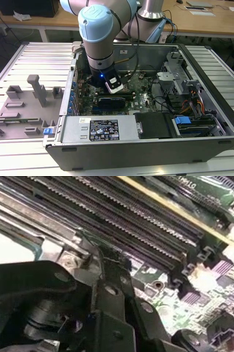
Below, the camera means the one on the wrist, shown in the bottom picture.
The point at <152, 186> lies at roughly 13.8 centimetres from the camera.
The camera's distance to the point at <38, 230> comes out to 15.2 centimetres.
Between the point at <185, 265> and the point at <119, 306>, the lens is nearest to the point at <119, 306>.
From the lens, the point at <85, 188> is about 14.0 centimetres away.
